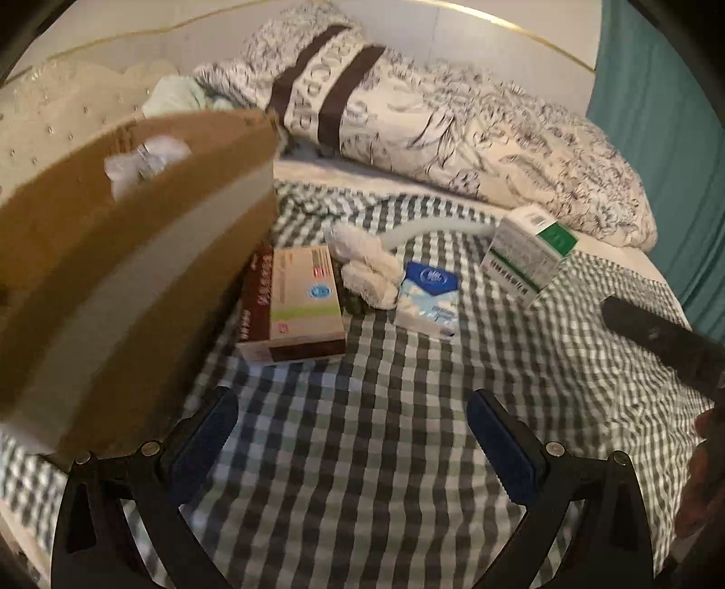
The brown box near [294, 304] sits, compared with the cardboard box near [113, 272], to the right in the photo.
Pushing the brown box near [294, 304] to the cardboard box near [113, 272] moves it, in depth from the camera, closer
